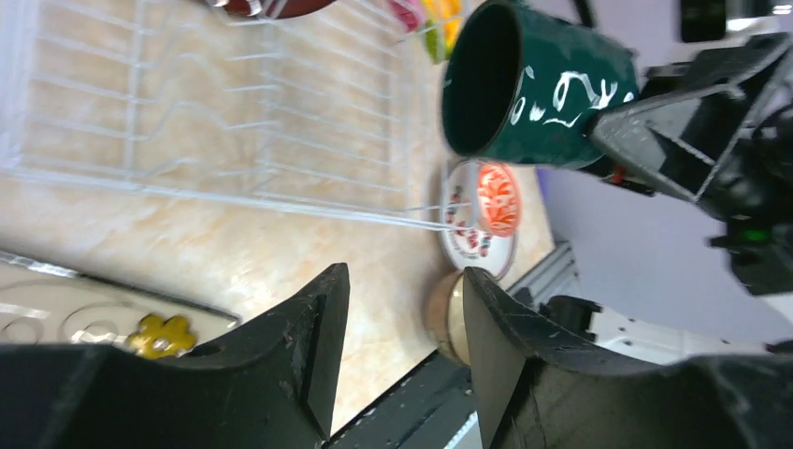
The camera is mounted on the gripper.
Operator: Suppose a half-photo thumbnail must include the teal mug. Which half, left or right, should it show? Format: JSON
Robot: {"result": "right"}
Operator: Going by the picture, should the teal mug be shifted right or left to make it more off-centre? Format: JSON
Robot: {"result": "right"}
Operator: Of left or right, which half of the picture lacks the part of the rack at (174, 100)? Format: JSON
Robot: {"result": "right"}
